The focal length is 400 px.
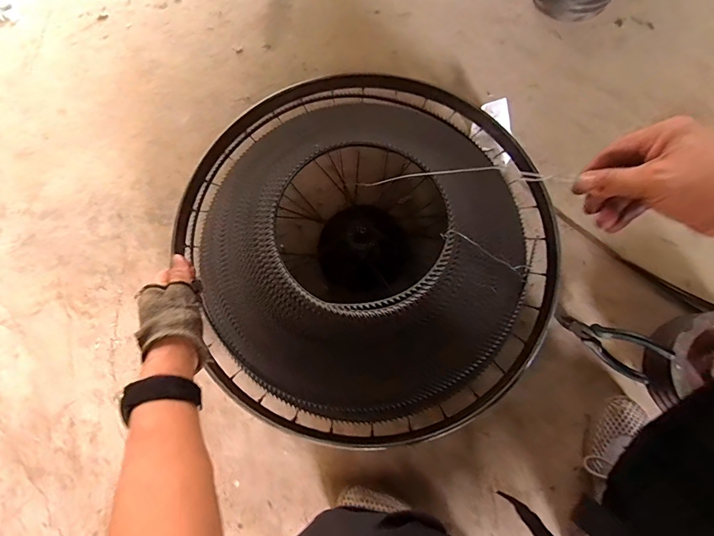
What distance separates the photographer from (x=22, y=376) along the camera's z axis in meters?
0.685

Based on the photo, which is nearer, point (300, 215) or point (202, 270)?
point (202, 270)

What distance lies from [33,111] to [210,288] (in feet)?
1.925

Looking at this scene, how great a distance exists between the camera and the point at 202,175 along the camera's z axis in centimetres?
69.3

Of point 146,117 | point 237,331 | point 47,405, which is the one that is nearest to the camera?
point 237,331

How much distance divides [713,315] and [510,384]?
32.9 centimetres

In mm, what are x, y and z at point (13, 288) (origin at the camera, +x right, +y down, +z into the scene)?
(-627, 37, 720)

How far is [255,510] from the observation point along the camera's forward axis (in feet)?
2.059

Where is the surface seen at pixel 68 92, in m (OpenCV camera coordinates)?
(-0.592, -0.360, 0.805)

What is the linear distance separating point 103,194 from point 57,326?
253 mm

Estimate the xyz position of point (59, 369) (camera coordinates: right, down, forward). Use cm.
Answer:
(-51.4, 17.5, 68.4)

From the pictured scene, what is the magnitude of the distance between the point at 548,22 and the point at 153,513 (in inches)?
40.08

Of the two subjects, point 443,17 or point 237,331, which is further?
point 443,17

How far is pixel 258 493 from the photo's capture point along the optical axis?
633 mm

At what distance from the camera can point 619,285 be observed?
699 mm

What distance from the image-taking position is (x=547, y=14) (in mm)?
822

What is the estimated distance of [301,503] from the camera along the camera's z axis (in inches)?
24.74

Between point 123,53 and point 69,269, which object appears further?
point 123,53

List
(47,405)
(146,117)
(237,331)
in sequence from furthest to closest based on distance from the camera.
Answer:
(146,117)
(47,405)
(237,331)

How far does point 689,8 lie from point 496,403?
0.877 m

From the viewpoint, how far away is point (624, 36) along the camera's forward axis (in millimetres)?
811

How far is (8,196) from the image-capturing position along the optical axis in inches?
29.82

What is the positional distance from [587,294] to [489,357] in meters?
0.229
